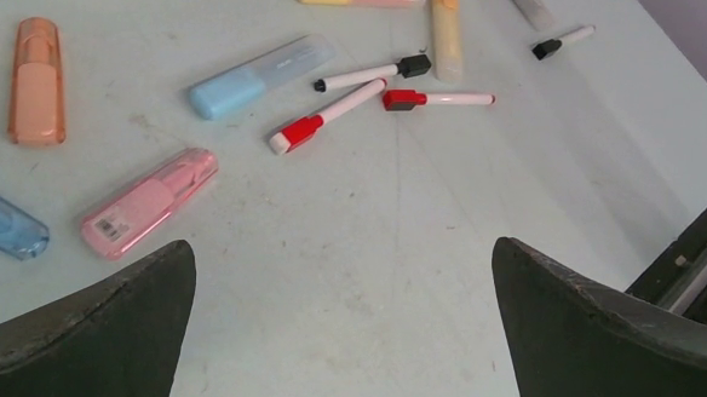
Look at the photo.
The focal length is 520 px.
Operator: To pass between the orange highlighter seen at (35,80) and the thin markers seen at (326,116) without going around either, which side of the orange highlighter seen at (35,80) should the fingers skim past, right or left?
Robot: right
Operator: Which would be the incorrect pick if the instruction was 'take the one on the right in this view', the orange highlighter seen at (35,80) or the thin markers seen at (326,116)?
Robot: the orange highlighter
